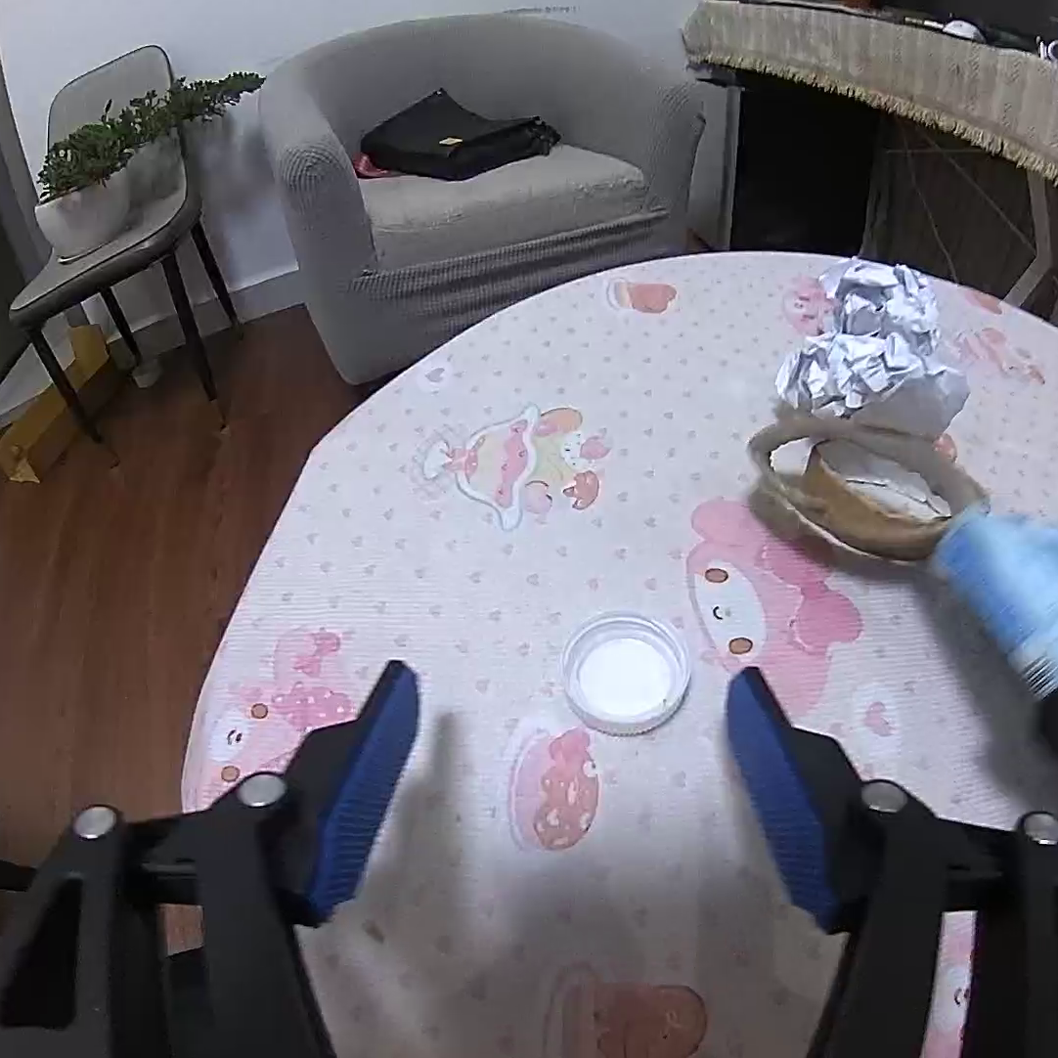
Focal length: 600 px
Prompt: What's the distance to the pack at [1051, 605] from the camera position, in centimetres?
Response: approximately 10.0cm

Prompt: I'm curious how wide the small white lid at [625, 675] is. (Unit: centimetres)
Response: approximately 3.2cm

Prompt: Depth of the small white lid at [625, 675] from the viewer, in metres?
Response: approximately 0.147m

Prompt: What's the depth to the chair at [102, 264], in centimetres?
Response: approximately 76.6cm

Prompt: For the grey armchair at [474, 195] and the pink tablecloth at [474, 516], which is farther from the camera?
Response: the grey armchair

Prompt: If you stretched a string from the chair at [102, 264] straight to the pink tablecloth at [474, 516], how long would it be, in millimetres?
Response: approximately 1096mm

